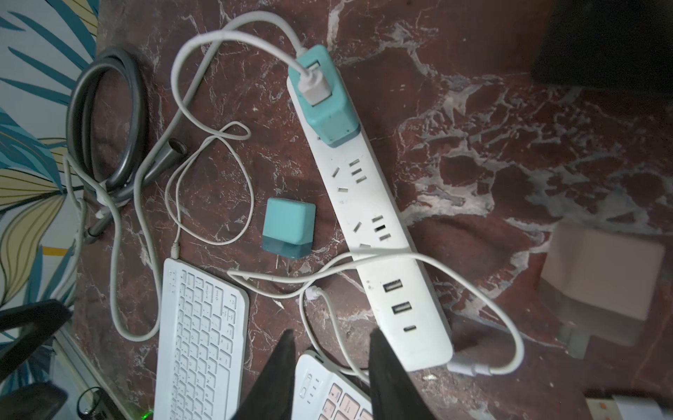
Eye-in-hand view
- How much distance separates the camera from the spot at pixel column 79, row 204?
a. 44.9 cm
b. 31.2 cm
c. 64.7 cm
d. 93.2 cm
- a. 44.9 cm
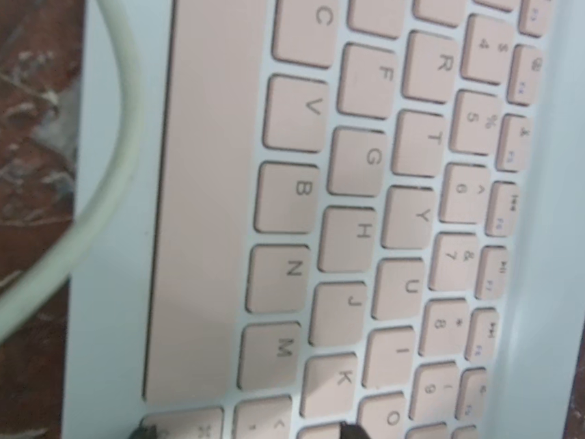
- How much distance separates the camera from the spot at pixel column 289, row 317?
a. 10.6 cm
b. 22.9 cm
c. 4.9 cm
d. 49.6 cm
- a. 10.6 cm
